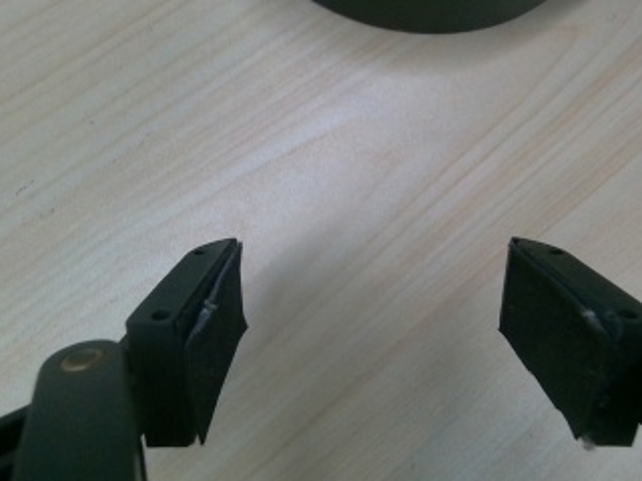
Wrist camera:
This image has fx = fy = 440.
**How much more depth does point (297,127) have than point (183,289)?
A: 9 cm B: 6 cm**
B

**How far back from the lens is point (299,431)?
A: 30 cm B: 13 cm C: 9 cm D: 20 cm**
B

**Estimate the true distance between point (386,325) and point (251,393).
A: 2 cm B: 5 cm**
B

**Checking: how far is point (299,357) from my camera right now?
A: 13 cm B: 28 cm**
A

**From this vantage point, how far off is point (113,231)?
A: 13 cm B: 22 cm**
A

